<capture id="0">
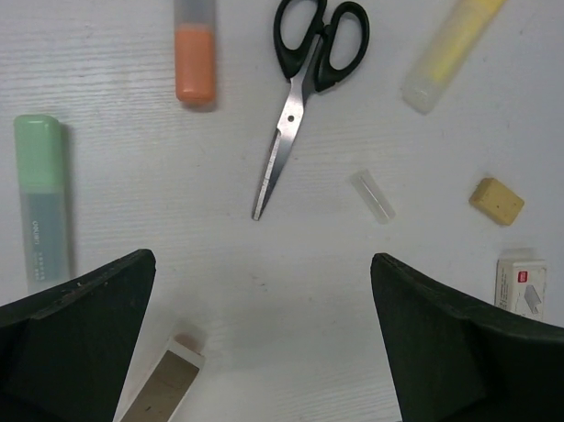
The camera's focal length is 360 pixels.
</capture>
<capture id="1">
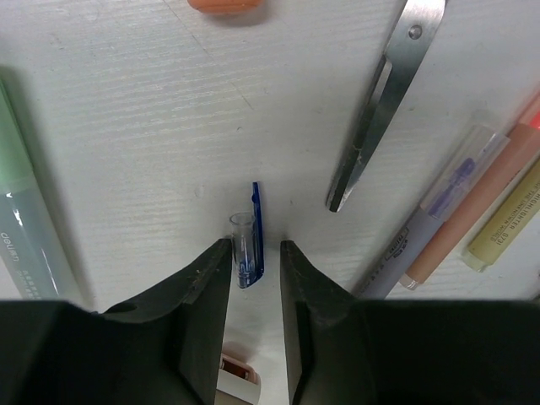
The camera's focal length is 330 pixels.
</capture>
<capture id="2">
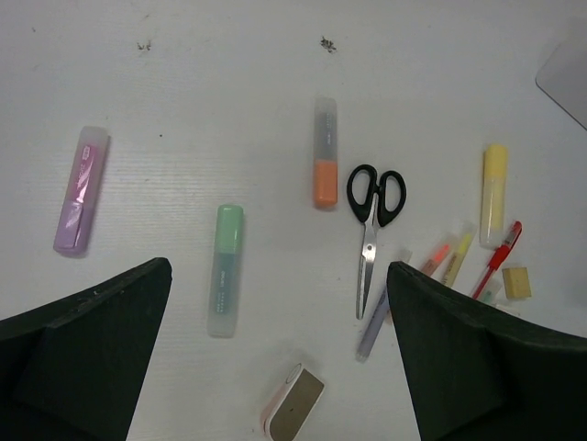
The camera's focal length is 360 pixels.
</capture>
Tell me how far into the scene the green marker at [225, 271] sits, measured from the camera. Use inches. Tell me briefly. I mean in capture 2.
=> The green marker at [225, 271] sits about 12.6 in away.
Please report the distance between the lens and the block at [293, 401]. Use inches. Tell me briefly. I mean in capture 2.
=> It's about 11.5 in away.
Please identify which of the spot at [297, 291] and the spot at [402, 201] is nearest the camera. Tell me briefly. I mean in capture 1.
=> The spot at [297, 291] is nearer the lens.
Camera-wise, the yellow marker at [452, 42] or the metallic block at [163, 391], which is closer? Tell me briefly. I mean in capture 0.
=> The metallic block is the nearer one.
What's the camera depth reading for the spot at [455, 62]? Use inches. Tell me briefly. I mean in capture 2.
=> Somewhere near 17.2 in.
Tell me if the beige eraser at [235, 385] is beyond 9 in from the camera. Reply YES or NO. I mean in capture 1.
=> NO
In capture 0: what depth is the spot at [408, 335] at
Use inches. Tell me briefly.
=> The depth is 4.3 in.
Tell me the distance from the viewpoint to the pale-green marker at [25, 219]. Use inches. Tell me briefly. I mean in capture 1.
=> Around 5.0 in.
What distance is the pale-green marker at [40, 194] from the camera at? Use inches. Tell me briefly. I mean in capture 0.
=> Looks like 8.1 in.
